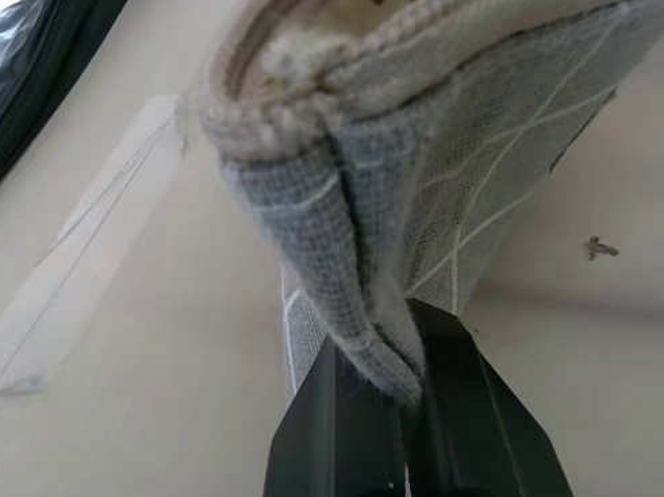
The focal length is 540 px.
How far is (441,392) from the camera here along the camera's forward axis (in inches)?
2.48

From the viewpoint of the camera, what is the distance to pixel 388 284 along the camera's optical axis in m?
0.063

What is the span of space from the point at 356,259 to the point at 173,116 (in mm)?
264

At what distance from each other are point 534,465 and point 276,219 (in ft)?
0.131

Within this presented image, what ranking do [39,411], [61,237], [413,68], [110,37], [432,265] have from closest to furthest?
[413,68]
[432,265]
[39,411]
[61,237]
[110,37]

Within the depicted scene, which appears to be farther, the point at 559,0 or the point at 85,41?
the point at 85,41

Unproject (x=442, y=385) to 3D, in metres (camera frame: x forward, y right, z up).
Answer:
(0.064, 0.013, -0.017)

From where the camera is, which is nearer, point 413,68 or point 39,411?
point 413,68

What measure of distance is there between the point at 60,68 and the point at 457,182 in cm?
37.8

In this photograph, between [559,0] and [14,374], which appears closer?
[559,0]

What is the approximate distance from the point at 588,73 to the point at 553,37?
21 millimetres

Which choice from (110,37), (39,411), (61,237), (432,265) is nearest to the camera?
(432,265)

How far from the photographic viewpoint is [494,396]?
0.064 metres

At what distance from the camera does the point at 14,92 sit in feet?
1.147

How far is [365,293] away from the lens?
6.2 centimetres

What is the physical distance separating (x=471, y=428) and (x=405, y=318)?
15mm

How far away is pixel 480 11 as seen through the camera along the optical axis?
0.059 m

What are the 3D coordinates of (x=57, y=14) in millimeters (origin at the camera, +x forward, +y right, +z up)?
(379, -190, 162)

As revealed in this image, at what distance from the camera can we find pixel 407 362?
2.59 inches

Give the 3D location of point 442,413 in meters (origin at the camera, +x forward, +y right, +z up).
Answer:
(0.061, 0.013, -0.019)

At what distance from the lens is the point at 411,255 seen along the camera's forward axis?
3.34 inches

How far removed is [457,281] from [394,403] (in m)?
0.057

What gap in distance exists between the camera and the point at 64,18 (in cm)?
38.1
